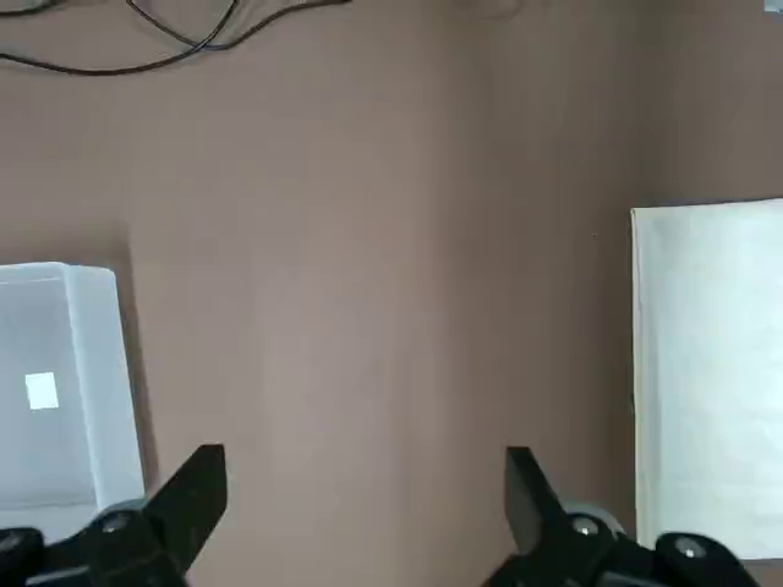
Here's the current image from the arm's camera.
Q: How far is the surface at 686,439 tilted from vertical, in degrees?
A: 90 deg
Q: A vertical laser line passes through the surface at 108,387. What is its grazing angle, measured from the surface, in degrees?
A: 6 deg
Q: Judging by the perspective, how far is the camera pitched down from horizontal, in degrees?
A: 86 deg
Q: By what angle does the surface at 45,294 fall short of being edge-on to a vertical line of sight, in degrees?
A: 90 deg
